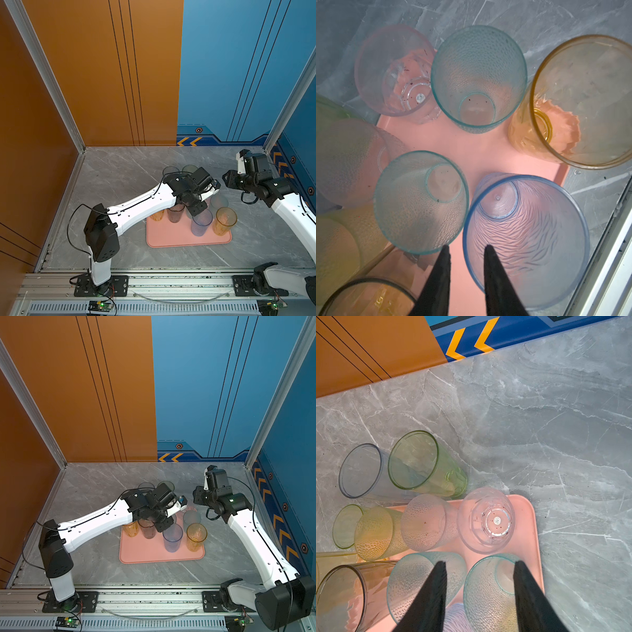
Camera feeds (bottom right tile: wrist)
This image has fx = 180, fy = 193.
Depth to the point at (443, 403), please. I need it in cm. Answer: ~44.9 cm
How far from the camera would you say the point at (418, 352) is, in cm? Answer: ~49.1 cm
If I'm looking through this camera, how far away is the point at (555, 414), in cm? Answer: ~34.5 cm
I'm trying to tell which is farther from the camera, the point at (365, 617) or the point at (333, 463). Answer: the point at (333, 463)
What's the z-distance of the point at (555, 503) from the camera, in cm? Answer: ~30.5 cm
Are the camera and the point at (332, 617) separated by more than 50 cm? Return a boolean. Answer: false
